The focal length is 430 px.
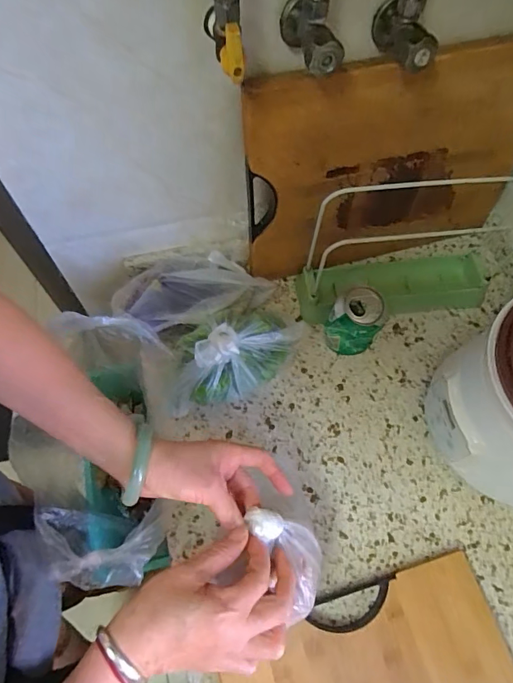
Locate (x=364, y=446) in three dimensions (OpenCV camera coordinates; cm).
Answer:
(14.3, 13.8, 56.9)

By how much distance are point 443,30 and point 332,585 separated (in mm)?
663

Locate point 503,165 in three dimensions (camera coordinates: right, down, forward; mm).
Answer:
(334, -237, 584)

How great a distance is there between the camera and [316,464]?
0.558 meters

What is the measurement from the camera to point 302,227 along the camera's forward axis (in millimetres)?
604

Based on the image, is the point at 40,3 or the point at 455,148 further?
the point at 455,148

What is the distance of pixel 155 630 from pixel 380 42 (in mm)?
567

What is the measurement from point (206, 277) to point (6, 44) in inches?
12.84

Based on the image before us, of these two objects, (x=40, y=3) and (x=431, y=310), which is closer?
(x=40, y=3)

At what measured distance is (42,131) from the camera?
45.2 cm

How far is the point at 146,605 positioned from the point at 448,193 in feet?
2.083

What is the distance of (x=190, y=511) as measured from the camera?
1.727ft

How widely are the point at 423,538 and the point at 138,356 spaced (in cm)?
43.5

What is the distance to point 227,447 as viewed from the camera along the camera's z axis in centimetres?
39.0

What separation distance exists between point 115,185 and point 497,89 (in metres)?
0.456

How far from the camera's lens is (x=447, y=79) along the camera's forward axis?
469 millimetres

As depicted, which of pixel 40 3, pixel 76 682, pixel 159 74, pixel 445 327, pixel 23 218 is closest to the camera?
pixel 76 682

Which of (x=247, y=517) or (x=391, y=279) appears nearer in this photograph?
(x=247, y=517)

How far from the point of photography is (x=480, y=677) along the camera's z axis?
439 millimetres

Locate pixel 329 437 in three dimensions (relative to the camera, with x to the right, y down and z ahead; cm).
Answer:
(9.7, 12.7, 57.4)

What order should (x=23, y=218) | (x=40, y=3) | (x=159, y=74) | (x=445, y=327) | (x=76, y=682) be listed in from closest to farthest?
(x=76, y=682), (x=40, y=3), (x=159, y=74), (x=23, y=218), (x=445, y=327)

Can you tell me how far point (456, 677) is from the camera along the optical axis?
43.7 cm

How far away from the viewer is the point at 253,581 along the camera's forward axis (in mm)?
337
